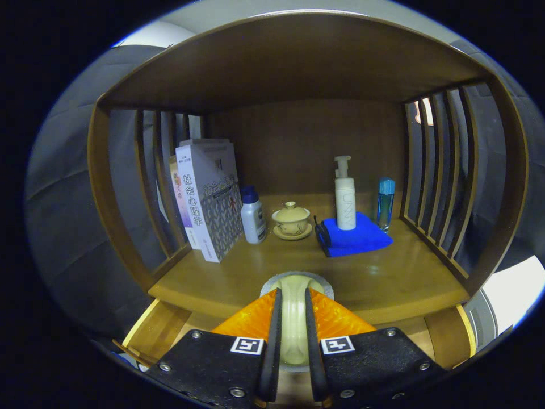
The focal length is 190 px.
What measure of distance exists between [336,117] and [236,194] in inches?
12.66

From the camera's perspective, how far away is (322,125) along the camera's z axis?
0.402 meters

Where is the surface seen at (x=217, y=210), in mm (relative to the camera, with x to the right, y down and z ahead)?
(-108, 12, 352)

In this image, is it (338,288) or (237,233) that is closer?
(338,288)

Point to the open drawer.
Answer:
[160, 329]

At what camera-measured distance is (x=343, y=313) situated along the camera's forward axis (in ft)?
0.293

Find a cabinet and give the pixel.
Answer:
(288,63)

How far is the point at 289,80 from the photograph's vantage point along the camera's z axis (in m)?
0.267

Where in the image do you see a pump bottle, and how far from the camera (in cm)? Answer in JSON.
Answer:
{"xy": [344, 196], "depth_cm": 36.8}

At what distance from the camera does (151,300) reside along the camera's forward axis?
243 millimetres

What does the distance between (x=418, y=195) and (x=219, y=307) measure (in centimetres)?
48.8

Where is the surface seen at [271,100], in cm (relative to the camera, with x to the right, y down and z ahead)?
(-1.1, -29.1, 39.0)

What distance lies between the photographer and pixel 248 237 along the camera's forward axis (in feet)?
1.283

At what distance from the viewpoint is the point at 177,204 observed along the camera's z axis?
36.7cm

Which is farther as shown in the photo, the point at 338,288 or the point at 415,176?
the point at 415,176

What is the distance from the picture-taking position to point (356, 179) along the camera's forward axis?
43.0 cm

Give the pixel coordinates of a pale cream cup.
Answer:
(294,317)

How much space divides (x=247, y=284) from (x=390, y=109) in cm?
54.7

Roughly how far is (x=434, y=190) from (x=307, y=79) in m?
0.342

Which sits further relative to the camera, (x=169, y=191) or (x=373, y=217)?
(x=373, y=217)

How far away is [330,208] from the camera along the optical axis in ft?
1.538
